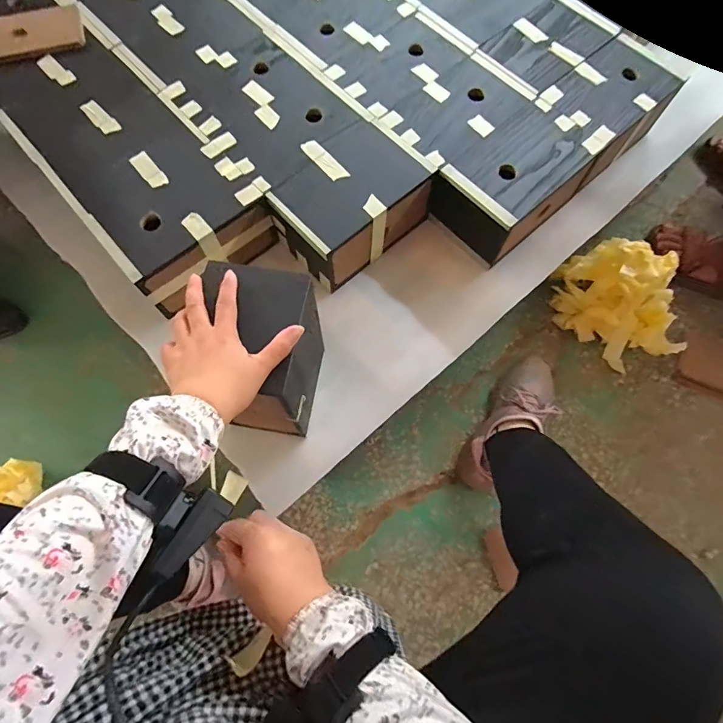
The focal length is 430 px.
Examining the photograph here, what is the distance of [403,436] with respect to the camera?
2.455 feet

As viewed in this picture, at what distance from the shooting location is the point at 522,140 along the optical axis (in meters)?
0.644

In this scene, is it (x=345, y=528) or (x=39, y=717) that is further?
(x=345, y=528)

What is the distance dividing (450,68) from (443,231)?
256 millimetres

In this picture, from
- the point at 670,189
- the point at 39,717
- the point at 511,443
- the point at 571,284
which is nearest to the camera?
the point at 39,717

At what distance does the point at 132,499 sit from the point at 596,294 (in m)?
0.734

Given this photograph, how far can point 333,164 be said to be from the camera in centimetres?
63.1

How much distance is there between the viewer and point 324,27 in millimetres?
742

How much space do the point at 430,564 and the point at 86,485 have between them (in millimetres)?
560

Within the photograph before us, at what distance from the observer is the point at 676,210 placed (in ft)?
3.016

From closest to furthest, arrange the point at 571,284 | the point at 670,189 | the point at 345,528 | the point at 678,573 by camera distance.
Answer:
the point at 678,573
the point at 345,528
the point at 571,284
the point at 670,189

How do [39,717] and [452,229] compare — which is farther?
[452,229]

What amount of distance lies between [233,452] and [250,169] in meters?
0.406

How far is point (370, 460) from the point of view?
0.735 meters

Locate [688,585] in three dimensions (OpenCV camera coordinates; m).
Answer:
(0.240, 0.165, 0.319)

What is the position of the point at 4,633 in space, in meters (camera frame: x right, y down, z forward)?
(-0.186, 0.142, 0.226)

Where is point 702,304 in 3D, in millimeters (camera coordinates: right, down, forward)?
(653, -110, 832)

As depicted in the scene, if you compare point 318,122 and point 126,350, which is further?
point 126,350

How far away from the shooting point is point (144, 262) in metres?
0.576

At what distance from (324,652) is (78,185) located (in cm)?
69.9

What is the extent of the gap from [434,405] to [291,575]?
465 mm

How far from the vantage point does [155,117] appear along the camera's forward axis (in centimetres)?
66.0

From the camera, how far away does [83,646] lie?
0.248m
